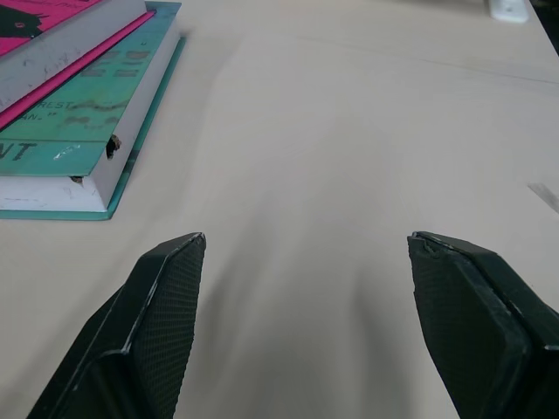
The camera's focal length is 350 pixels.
**Question:** How far from the camera would you say the book at (71, 44) is? Report lengths in cm. Round it.
**Answer:** 21 centimetres.

**Question:** How far does the spot at (175, 120) lie from the point of view of this shot? Report lengths in cm. Round it.
**Answer:** 24 centimetres.

**Question:** camera to the spot at (177, 168) distance pls
Report lengths in cm. Round it.
**Answer:** 21 centimetres.

**Question:** Give the depth of the spot at (173, 315) relative to the camera. Report lengths in cm. Round it.
**Answer:** 7 centimetres.

**Question:** Compared to the spot at (359, 294), how much farther from the lens is the spot at (85, 89)? Report lengths in cm. Round it.
**Answer:** 6 centimetres.

**Question:** I want to know how far the spot at (204, 125) is from the camera. Report lengths in cm. Round it.
**Answer:** 24 centimetres.

**Question:** Depth estimate for the spot at (82, 134), please. Report lengths in cm. Round it.
**Answer:** 18 centimetres.

**Question:** Roughly how far is the book at (71, 44) from the spot at (173, 315) in the actual scene? Report lengths in cm. Round it.
**Answer:** 22 centimetres.

